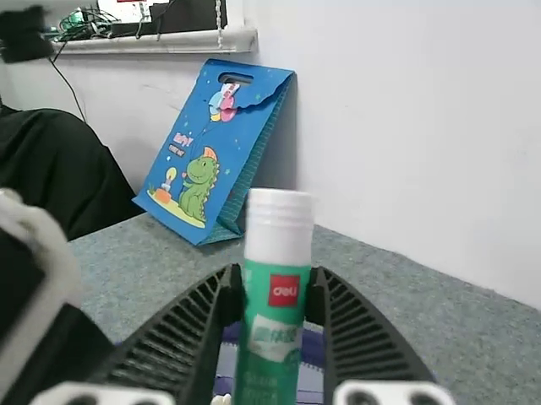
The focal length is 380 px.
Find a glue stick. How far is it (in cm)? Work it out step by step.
Position in the image: (272, 291)
Opposite edges: (245, 296), (304, 301)
Size in the image = √((304 - 245)² + (301 - 296)²) = 59 px
Actual size ≈ 1.9 cm
Distance from the camera = focal length × actual size / size in the image = 380 × 1.9 / 59 = 12.2 cm
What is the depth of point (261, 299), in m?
0.117
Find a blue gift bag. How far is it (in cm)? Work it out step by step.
Position in the image: (218, 152)
Opposite edges: (182, 236), (241, 63)
Size in the image = √((241 - 182)² + (236 - 63)²) = 183 px
Actual size ≈ 26.2 cm
Distance from the camera = focal length × actual size / size in the image = 380 × 26.2 / 183 = 54.4 cm
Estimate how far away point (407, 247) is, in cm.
46.1
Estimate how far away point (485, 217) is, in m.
0.386
